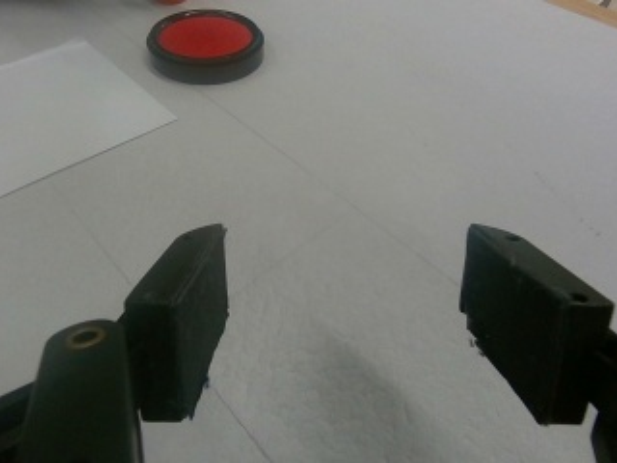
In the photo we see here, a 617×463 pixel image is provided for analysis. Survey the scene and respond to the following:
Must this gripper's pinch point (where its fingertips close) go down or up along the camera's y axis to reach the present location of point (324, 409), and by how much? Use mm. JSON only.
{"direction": "down", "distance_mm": 47}

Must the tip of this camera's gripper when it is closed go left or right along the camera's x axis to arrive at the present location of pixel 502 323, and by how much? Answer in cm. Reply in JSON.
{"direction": "right", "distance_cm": 3.0}

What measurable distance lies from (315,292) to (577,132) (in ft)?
0.599

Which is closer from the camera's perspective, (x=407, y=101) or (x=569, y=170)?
(x=569, y=170)

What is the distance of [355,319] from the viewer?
0.150m

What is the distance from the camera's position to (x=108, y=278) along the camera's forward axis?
6.08 inches

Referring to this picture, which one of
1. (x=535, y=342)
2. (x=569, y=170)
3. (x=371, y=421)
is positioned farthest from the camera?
(x=569, y=170)

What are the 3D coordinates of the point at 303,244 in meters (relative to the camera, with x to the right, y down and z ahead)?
(-0.002, 0.005, 0.170)

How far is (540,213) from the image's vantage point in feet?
0.623

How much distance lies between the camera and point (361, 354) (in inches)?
5.60

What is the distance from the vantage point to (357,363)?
5.51 inches

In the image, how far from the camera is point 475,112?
0.776 feet

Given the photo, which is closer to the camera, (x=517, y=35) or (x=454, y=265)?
(x=454, y=265)

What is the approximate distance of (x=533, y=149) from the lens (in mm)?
219

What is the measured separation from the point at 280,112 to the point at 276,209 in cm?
7.0

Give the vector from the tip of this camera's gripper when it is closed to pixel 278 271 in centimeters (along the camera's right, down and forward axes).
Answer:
(-2.0, 0.7, 4.9)

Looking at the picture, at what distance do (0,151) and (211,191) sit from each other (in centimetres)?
10.3

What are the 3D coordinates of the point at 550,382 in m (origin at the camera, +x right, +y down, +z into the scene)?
(0.041, 0.025, 0.070)

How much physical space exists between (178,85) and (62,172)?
8.2 centimetres

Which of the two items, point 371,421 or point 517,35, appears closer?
point 371,421

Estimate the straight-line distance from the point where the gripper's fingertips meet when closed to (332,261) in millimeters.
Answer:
53

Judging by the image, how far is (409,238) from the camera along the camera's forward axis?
0.575ft

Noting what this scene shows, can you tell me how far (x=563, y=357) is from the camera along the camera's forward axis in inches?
2.67

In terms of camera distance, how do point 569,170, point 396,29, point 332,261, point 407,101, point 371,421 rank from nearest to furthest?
1. point 371,421
2. point 332,261
3. point 569,170
4. point 407,101
5. point 396,29

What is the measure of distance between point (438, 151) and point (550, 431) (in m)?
0.133

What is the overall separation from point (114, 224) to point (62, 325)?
45 millimetres

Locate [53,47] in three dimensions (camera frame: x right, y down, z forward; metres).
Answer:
(-0.156, -0.112, 0.253)
